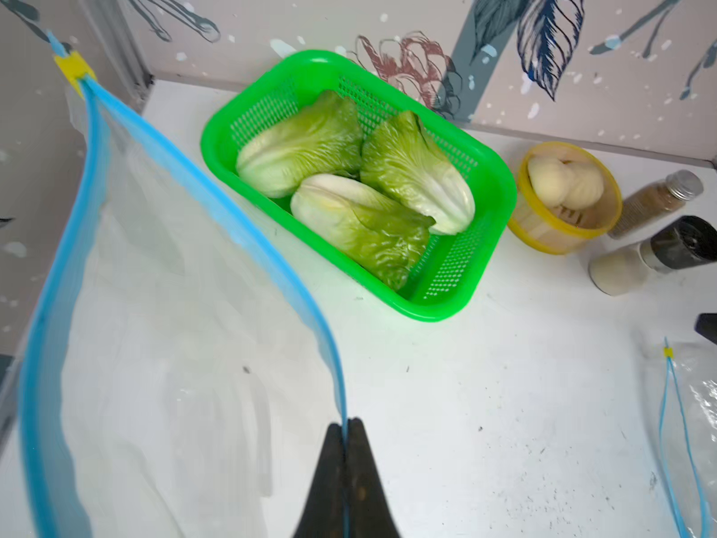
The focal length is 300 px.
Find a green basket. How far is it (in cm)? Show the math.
Pixel: (456, 256)
Edge pixels: (247, 87), (487, 261)
Apparent size = √((487 − 247)² + (261 − 87)²) = 296 px
Physical size ≈ 37.5 cm
Distance from the camera = focal length × physical size / apparent size = 300 × 37.5 / 296 = 38.0 cm
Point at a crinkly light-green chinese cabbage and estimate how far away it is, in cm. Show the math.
Pixel: (313, 142)
Edge pixels: (236, 163), (360, 127)
Apparent size = √((360 − 236)² + (163 − 127)²) = 129 px
Physical size ≈ 17.0 cm
Distance from the camera = focal length × physical size / apparent size = 300 × 17.0 / 129 = 39.5 cm
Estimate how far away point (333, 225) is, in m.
0.37
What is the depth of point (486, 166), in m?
0.42
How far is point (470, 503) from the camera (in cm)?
34.6
